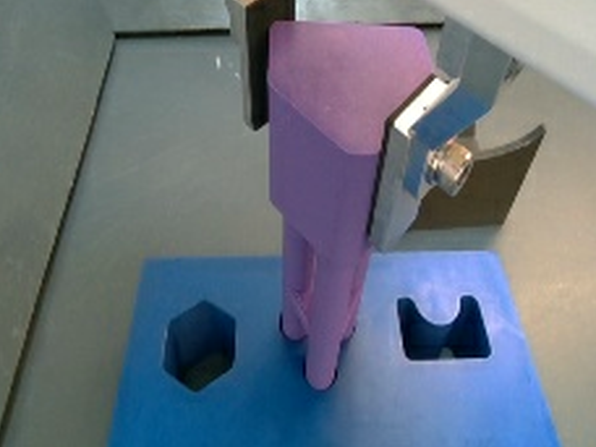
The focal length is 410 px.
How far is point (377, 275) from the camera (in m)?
0.25
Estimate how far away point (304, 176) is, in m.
0.14
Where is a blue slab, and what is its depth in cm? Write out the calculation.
Location: (466, 443)
Endpoints: (116, 414), (547, 414)
Apparent size = 547 - 116 = 431 px
Actual size ≈ 22.2 cm
Distance from the camera = focal length · actual size / apparent size = 410 · 22.2 / 431 = 21.1 cm
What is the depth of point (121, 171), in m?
0.36
